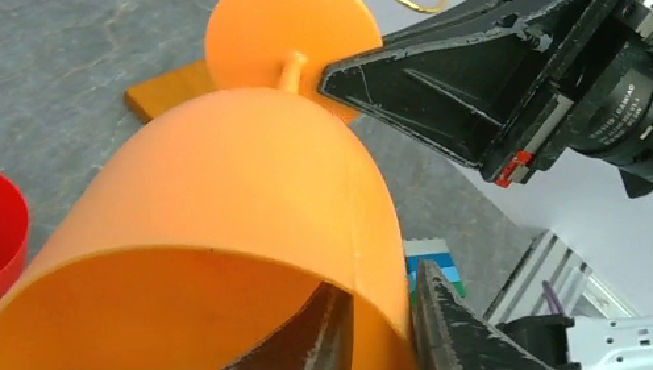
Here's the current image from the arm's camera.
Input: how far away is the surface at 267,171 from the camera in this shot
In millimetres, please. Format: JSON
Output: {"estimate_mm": 121}
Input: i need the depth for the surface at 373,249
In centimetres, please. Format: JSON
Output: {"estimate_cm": 12.0}
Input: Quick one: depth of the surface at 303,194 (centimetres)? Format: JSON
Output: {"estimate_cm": 11.9}
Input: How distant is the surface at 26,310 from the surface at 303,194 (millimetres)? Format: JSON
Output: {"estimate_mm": 64}
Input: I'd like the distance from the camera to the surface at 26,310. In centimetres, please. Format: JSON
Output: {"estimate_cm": 12.7}
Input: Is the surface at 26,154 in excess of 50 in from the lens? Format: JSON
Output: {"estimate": false}
